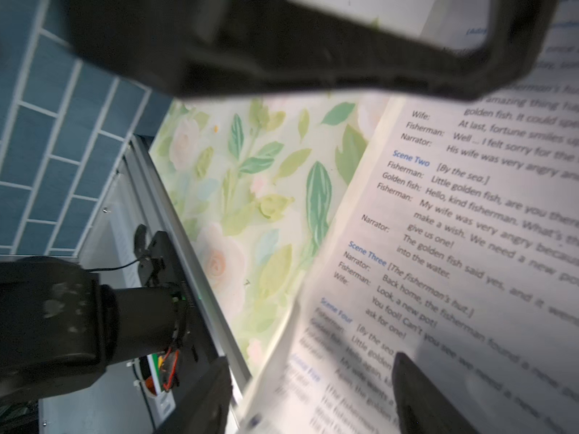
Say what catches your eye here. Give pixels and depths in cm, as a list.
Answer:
- floral table cover (254, 195): 22.7 cm

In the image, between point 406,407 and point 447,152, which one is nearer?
point 406,407

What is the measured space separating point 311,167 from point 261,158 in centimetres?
5.7

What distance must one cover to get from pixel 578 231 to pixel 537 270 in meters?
0.021

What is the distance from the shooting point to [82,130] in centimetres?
37.2

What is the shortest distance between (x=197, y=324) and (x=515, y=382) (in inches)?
9.16

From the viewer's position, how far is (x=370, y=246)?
0.153 m

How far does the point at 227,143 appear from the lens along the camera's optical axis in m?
0.262

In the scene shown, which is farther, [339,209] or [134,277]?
[134,277]

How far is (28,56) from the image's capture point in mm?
297

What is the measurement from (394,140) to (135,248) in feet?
1.080

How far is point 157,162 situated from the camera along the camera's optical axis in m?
0.352

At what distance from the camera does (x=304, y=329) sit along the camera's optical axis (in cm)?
17.5

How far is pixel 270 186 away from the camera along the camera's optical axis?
216 mm

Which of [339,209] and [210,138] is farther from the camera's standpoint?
[210,138]

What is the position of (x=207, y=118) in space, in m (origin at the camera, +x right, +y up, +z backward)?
(-0.095, 0.107, -0.291)

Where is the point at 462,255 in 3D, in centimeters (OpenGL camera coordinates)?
(9.1, -1.9, -12.3)

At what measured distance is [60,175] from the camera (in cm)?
40.1
